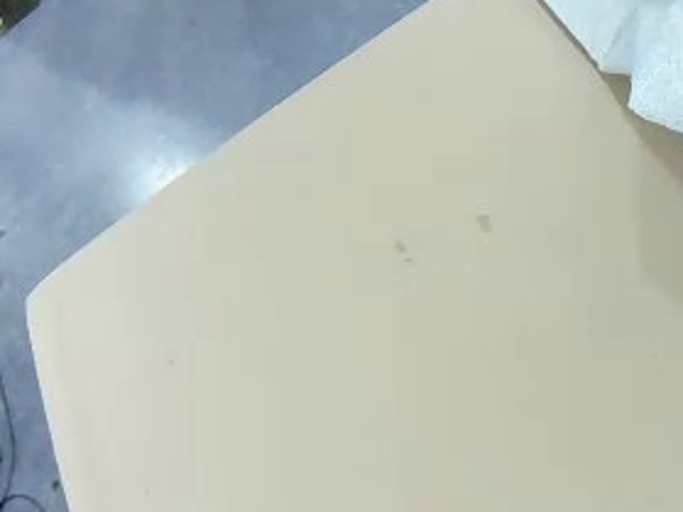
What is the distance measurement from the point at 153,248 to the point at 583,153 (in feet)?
1.06

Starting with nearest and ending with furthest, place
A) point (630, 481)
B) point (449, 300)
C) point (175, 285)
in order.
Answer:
point (630, 481) < point (449, 300) < point (175, 285)

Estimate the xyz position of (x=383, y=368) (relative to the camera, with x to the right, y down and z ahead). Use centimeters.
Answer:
(2.4, 6.7, 52.3)

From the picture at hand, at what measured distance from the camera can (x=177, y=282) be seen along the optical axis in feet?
2.07

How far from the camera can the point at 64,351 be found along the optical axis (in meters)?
0.66

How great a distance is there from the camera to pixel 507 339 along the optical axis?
0.49m

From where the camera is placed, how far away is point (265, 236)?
60.7 cm

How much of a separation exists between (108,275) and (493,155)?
309 mm

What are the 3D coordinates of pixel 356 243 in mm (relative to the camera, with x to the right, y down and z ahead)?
(9, -8, 569)

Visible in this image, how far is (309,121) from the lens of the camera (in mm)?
625

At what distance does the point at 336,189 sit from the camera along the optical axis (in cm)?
59.3

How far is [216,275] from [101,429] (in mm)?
140

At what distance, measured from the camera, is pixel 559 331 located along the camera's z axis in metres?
0.48

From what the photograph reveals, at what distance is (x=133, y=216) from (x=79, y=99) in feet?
4.59

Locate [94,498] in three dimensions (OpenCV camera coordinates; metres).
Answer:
(-0.177, 0.169, 0.596)

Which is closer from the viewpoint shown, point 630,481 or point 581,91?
point 630,481

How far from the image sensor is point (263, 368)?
0.57m

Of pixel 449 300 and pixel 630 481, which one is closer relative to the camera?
pixel 630 481

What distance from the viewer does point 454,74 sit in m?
0.58

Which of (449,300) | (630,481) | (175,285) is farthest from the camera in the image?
(175,285)

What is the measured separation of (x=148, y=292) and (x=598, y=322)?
33.1cm

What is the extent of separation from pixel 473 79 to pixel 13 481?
131.6 centimetres
